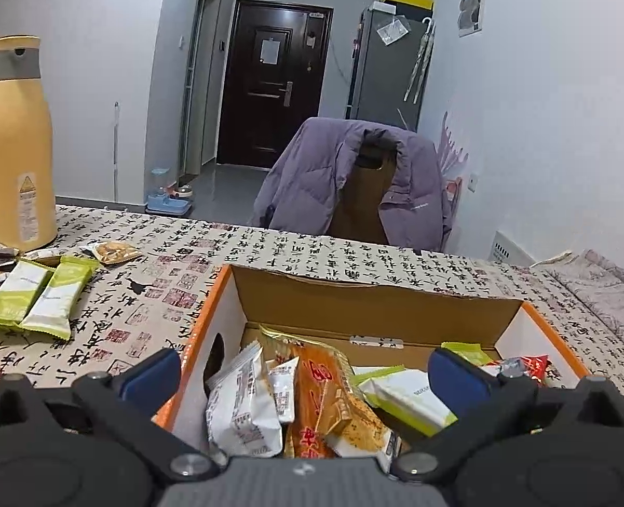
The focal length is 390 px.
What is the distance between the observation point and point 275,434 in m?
0.21

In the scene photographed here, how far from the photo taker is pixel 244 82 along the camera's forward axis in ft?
14.16

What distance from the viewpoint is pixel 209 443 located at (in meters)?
0.22

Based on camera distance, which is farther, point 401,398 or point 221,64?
point 221,64

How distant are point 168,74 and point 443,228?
2431 mm

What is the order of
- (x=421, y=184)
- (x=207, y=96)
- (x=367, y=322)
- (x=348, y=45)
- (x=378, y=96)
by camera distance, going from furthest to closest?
(x=348, y=45)
(x=207, y=96)
(x=378, y=96)
(x=421, y=184)
(x=367, y=322)

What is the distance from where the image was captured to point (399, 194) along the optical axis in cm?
117.0

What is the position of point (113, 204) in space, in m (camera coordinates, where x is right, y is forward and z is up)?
(-1.469, 2.605, 0.363)

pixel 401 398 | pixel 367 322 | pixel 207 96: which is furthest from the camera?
pixel 207 96

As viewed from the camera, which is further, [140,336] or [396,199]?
[396,199]

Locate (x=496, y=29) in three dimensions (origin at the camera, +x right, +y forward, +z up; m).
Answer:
(0.946, 1.578, 1.140)

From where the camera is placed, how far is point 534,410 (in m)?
0.08

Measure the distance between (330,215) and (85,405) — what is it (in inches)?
44.60

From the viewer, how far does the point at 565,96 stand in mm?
1078

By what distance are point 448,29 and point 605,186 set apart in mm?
1945

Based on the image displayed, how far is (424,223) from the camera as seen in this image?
1184mm

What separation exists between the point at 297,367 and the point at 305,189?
944 mm

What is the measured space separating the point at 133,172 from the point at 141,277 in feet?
7.98

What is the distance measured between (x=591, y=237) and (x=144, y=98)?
2.64 meters

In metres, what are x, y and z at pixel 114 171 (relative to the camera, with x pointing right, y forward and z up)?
(-1.433, 2.529, 0.599)

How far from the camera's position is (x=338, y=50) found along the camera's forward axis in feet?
13.73

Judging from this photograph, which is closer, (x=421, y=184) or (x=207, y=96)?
(x=421, y=184)

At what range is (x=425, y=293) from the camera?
1.242 ft
